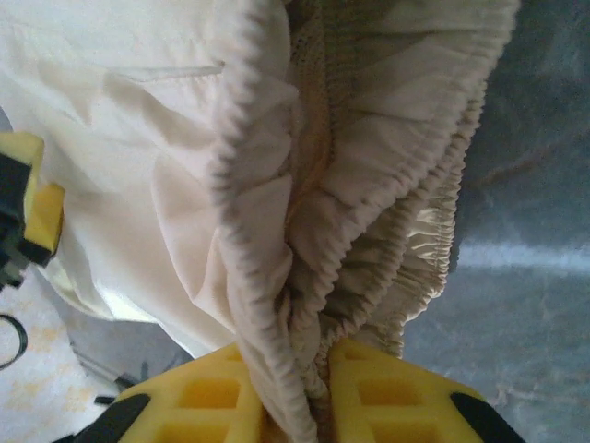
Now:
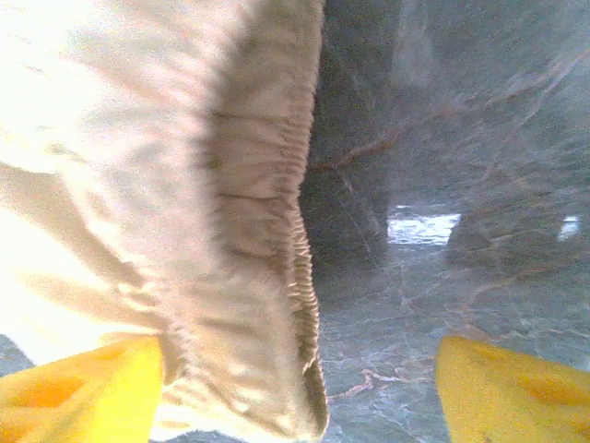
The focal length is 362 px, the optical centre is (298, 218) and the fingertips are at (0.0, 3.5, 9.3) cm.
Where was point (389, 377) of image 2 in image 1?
[526, 395]
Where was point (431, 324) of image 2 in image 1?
[577, 342]
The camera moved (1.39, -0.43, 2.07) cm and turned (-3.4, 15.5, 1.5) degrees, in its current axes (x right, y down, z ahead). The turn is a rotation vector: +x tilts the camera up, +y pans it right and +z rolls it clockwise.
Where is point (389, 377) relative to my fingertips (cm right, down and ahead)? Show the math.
In image 1: (526, 395)
Lens distortion: small
Corrected for the turn = (526, 395) rotated by (3.4, -15.5, -1.5) degrees = (406, 346)
Disparity in y = 346 - 377 = -31 px
Pixels from centre = 346 - 218 = 128 px
Depth = (focal length · move down - pixels from centre · move ahead) / disparity = (362 · (-0.43) - 128 · 2.07) / (-31) = (-155.66 - 264.96) / (-31) = -420.62 / (-31) = 13.6 cm
Right of the camera = (x - centre x) · depth / focal length = (389 - 298) · 13.6 / 362 = 3.4 cm
Down from the camera = (y - centre y) · depth / focal length = (377 - 218) · 13.6 / 362 = 6.0 cm
Offset = (right, down, depth) - fingertips = (3.4, 6.0, 13.6) - (0.0, 3.5, 9.3) = (3.4, 2.5, 4.3) cm
Between the fingers? no
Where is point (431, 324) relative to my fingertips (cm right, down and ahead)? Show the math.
In image 1: (577, 342)
Lens distortion: small
Corrected for the turn = (577, 342) rotated by (3.4, -15.5, -1.5) degrees = (444, 297)
Disparity in y = 297 - 324 = -27 px
Pixels from centre = 297 - 218 = 79 px
Depth = (focal length · move down - pixels from centre · move ahead) / disparity = (362 · (-0.43) - 79 · 2.07) / (-27) = (-155.66 - 163.53) / (-27) = -319.19 / (-27) = 11.8 cm
Right of the camera = (x - centre x) · depth / focal length = (431 - 298) · 11.8 / 362 = 4.3 cm
Down from the camera = (y - centre y) · depth / focal length = (324 - 218) · 11.8 / 362 = 3.5 cm
Offset = (right, down, depth) - fingertips = (4.3, 3.5, 11.8) - (0.0, 3.5, 9.3) = (4.3, 0.0, 2.5) cm
Between the fingers? no
